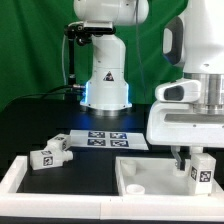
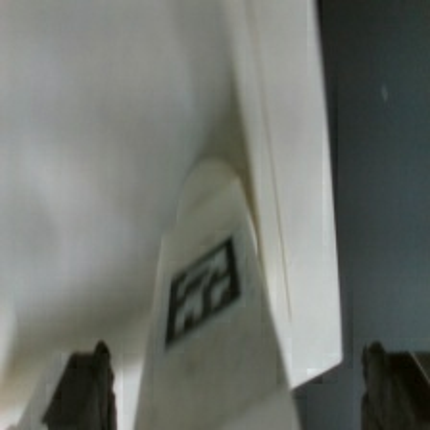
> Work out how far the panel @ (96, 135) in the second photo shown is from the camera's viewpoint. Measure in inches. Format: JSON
{"answer_in": 5.2}
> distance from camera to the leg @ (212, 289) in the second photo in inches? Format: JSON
{"answer_in": 3.2}
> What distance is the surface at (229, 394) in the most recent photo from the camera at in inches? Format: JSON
{"answer_in": 2.3}
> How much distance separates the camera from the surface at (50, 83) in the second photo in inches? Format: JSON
{"answer_in": 5.0}
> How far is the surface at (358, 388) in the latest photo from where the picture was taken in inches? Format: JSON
{"answer_in": 6.9}
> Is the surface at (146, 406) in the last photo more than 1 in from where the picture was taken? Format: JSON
{"answer": true}
